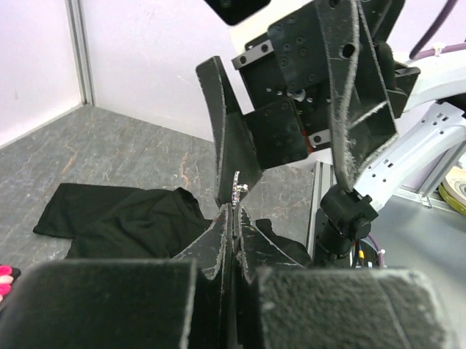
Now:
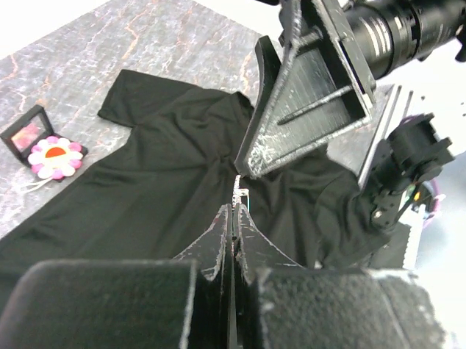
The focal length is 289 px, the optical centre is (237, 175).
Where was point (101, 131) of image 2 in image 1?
[38, 248]
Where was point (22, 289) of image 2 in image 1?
on the gripper
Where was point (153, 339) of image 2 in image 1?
on the gripper
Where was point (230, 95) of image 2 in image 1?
[172, 191]
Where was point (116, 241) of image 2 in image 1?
out of view
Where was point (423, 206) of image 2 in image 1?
[370, 263]
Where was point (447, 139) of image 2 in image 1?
[368, 196]
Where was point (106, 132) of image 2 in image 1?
[44, 248]
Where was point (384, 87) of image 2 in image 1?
[310, 165]
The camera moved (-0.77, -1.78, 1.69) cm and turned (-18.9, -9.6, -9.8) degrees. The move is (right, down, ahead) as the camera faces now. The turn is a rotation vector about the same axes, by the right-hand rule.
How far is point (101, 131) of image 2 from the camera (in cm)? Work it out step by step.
Same point in image 1: (38, 248)
Lens distortion: small
With the camera's turn undone = (38, 248) rotated by (18.9, 9.6, 9.8) degrees = (103, 122)
Disparity in y = 122 − 131 = -9 px, too small to triangulate
Estimated depth ≈ 50.1 cm
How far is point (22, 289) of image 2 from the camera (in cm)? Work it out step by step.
Same point in image 1: it moves with the camera, so can't triangulate
Estimated depth ≈ 3.3 cm
